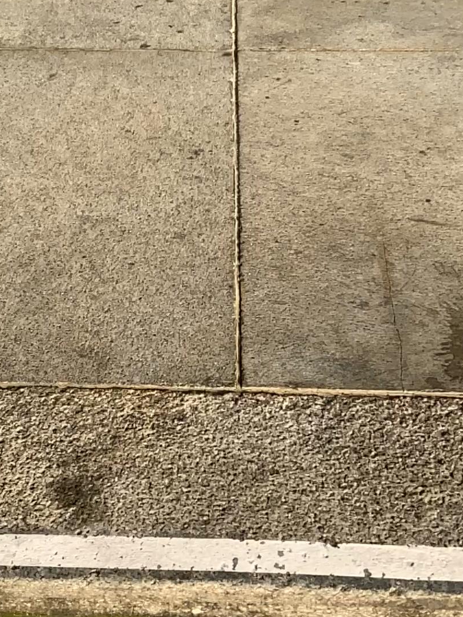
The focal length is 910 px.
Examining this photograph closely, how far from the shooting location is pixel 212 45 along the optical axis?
252 cm

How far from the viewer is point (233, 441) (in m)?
1.32

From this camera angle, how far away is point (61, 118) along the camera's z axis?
2149 mm

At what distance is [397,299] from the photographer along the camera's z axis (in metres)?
1.60

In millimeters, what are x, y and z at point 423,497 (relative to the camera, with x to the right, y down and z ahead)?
(256, 252, 1252)

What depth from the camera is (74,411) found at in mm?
1360

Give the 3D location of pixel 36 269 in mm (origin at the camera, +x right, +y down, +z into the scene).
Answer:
(-357, -71, 1648)

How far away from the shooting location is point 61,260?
1.67 meters

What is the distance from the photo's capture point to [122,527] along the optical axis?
1.20 m

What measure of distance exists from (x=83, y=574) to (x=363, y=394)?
50cm

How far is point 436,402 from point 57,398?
1.87 feet

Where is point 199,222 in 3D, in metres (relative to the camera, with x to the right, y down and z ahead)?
(-0.06, -0.17, 1.79)

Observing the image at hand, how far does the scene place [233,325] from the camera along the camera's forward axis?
1.53 m

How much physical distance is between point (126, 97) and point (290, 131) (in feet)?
1.46

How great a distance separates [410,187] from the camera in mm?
1912
